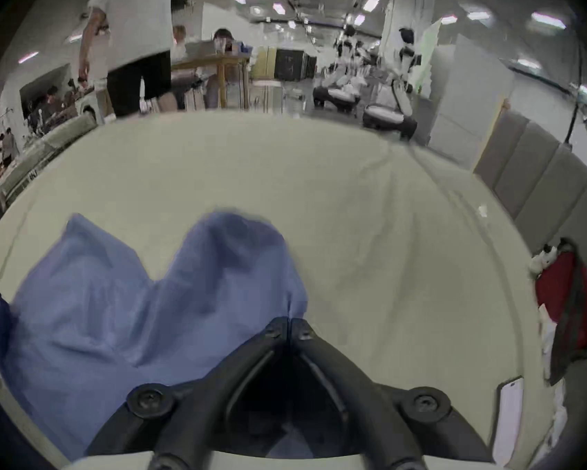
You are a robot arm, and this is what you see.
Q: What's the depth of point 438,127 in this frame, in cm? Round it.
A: 185
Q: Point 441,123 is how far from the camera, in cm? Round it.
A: 181
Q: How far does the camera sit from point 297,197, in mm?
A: 288
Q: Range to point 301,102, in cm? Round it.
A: 302
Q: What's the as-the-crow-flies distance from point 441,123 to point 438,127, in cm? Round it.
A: 6
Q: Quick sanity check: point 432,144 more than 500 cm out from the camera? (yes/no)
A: no
